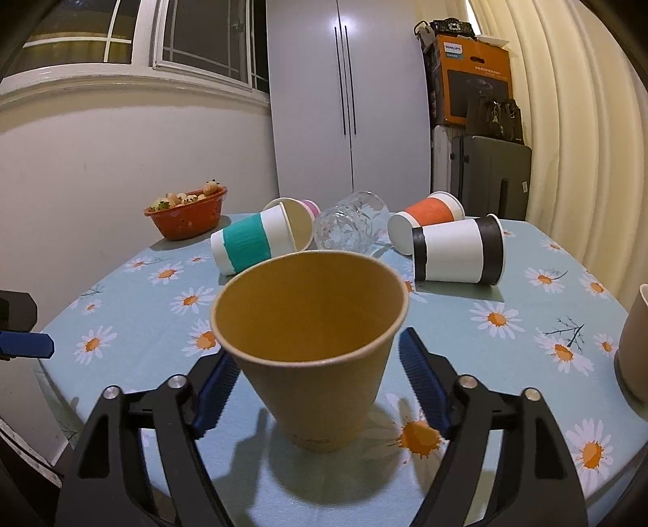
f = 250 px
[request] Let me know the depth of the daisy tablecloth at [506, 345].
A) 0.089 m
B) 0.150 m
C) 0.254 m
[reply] B)
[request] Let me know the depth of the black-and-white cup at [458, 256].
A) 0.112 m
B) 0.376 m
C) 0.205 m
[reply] C)
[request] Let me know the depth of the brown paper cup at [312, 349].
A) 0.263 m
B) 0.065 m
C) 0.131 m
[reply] C)
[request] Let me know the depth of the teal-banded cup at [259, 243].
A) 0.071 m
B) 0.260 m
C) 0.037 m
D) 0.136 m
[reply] B)
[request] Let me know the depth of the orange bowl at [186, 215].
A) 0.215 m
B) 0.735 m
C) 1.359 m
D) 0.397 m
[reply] D)
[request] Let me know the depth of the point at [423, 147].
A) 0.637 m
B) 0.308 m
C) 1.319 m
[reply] C)
